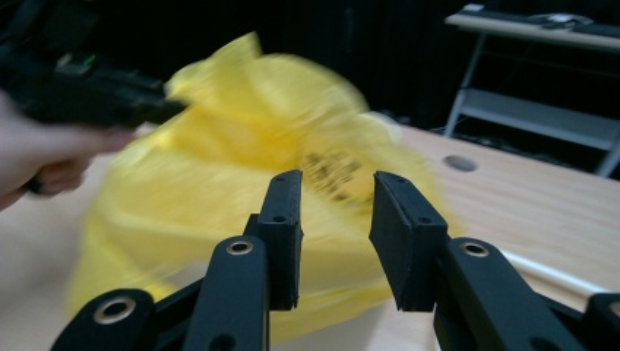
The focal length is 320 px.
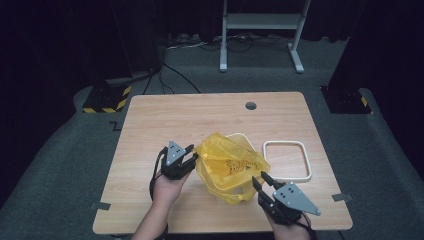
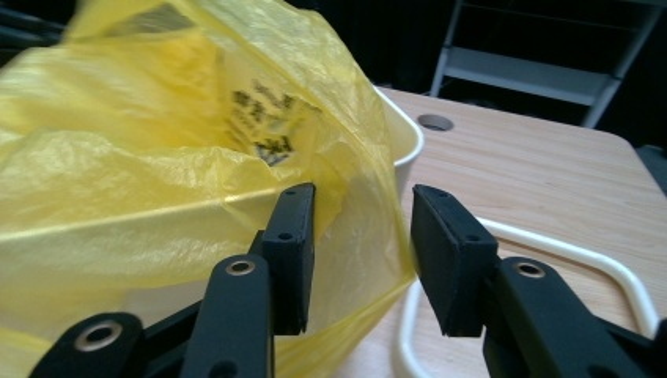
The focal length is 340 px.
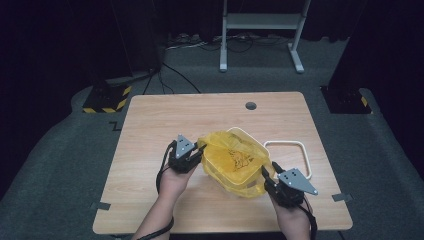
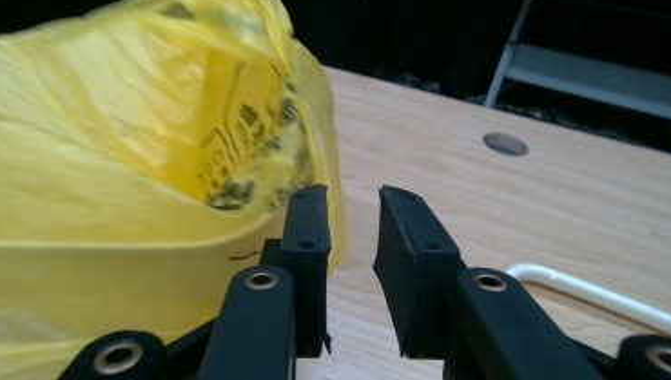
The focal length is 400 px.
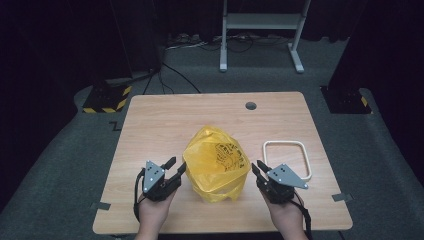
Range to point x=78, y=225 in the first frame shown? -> 13.0 inches.
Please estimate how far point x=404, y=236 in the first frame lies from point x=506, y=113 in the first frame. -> 76.0 inches.
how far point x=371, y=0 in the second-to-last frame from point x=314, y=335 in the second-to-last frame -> 72.7 inches.
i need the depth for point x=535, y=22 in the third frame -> 63.6 inches.
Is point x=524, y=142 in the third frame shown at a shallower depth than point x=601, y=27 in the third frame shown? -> Yes.
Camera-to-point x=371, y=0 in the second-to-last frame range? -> 67.3 inches.
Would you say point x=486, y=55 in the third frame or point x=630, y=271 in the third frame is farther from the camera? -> Point x=486, y=55 in the third frame.
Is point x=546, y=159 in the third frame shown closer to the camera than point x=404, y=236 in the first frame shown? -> No.
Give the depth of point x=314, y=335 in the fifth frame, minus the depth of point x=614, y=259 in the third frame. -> -8.2 inches.
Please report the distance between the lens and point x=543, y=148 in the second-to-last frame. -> 17.6 inches.
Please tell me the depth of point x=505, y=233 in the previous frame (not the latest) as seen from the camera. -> 12.9 inches.
